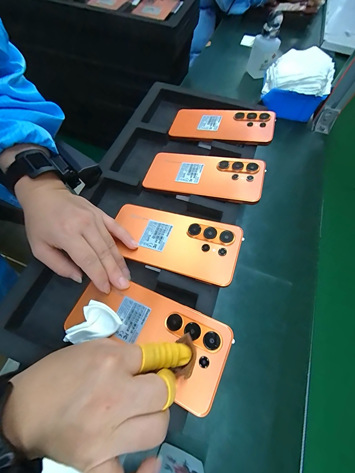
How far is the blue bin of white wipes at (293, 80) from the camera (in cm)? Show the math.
Opposite edges: (297, 50), (297, 121)
True span parallel to the image plane ≈ 16.5 cm
Span in pixels = 121 - 50 = 71 px
Focal length ≈ 210 px
Distance from the camera = focal length * true span / span in pixels = 210 * 16.5 / 71 = 48.8 cm
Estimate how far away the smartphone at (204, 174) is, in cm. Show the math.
Opposite edges: (147, 172), (263, 182)
True span parallel to the image plane ≈ 17.1 cm
Span in pixels = sqrt((263 - 147)^2 + (182 - 172)^2) = 116 px
Distance from the camera = focal length * true span / span in pixels = 210 * 17.1 / 116 = 31.0 cm
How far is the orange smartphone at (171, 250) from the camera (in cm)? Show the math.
Opposite edges: (115, 219), (239, 250)
True span parallel to the image plane ≈ 16.0 cm
Span in pixels = sqrt((239 - 115)^2 + (250 - 219)^2) = 128 px
Distance from the camera = focal length * true span / span in pixels = 210 * 16.0 / 128 = 26.2 cm
